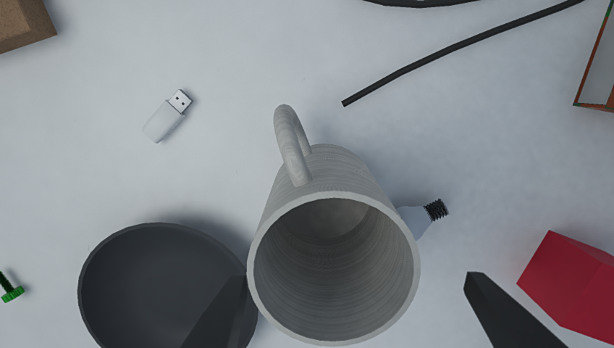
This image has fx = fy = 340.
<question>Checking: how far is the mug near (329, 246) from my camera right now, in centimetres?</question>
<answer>26</answer>
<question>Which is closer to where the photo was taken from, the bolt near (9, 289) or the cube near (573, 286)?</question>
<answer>cube</answer>
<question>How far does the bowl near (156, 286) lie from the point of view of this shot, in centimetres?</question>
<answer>28</answer>
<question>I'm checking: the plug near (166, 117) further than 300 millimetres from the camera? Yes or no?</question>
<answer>no</answer>
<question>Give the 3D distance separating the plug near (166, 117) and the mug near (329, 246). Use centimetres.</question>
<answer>15</answer>
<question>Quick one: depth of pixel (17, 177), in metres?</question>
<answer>0.26</answer>
